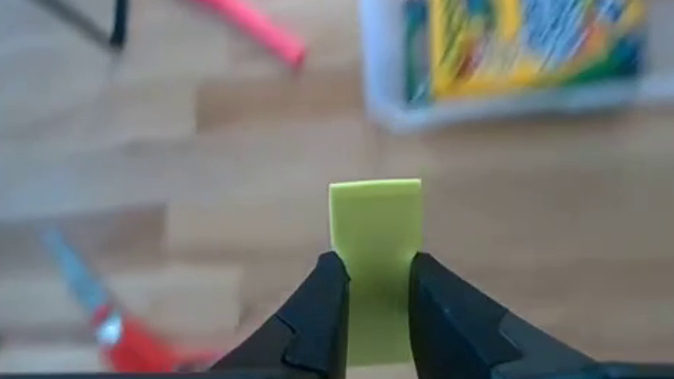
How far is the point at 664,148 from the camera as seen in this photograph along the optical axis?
0.794ft

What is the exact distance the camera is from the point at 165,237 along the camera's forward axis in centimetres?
29.3

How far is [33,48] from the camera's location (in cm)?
35.7

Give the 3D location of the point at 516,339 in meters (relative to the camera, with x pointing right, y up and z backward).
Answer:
(0.026, -0.021, -0.066)

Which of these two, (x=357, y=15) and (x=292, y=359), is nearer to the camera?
(x=292, y=359)

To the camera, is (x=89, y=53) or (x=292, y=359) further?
(x=89, y=53)

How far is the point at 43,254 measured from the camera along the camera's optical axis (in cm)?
31.2

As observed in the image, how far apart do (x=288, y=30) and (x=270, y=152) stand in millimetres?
84

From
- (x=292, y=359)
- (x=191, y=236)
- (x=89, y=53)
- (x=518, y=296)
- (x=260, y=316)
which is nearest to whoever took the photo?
(x=292, y=359)

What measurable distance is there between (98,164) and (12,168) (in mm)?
75

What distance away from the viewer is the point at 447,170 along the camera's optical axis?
0.264 m

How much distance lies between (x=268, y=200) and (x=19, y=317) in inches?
7.41

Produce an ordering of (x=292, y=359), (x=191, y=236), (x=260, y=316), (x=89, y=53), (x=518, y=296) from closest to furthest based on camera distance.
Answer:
(x=292, y=359) → (x=518, y=296) → (x=260, y=316) → (x=191, y=236) → (x=89, y=53)

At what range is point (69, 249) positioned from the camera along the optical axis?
0.308 meters

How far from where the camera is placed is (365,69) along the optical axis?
0.289m

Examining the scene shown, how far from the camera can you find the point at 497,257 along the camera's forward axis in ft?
0.810

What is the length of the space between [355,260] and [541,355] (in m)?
0.047

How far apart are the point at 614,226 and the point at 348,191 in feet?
0.649

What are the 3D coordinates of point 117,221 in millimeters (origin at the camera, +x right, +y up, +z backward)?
(-144, -21, -304)

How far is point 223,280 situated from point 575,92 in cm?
21.7

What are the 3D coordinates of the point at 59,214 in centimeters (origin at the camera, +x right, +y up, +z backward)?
(-19.0, -1.7, -31.6)

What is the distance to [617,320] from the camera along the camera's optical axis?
0.228 m

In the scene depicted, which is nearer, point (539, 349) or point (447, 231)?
point (539, 349)
